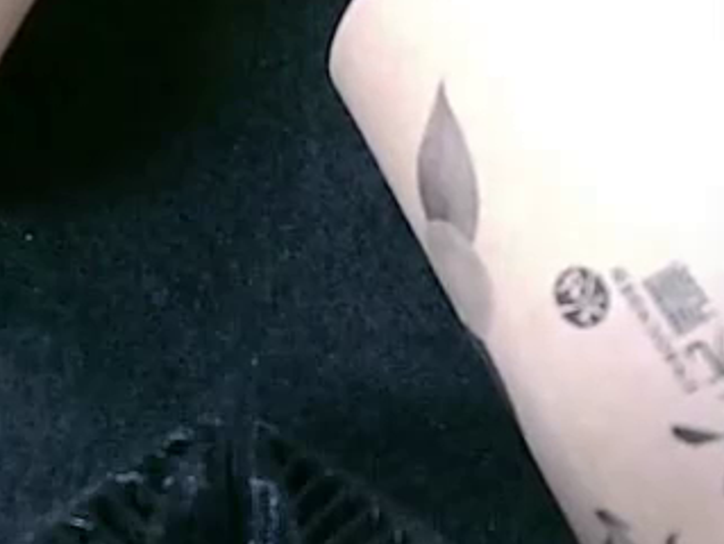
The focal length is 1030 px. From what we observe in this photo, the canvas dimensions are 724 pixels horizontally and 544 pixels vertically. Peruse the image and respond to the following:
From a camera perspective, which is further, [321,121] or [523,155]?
[321,121]

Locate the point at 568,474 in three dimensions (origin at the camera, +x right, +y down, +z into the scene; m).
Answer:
(0.021, 0.021, 0.105)

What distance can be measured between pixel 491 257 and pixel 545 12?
0.079ft

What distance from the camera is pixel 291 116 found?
159 millimetres

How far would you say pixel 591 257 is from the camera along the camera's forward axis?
0.097 m

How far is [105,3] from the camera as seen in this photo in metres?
0.159

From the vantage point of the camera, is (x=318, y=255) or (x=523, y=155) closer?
(x=523, y=155)

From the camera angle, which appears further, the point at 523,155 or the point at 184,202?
the point at 184,202

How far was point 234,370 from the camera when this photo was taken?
153 mm

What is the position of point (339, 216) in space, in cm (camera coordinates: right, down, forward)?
(-0.3, -0.8, 15.7)

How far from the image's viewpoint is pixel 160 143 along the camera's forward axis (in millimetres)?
157

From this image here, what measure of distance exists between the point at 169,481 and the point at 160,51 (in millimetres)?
71

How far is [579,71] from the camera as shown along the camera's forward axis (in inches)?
3.81

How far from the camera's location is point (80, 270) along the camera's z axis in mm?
153

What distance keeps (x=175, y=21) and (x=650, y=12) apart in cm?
8.6

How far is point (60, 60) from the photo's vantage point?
0.157 meters

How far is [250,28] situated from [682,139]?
0.278ft

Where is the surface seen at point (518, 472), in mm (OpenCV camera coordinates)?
(23, 30, 153)

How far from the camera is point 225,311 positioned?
0.506ft
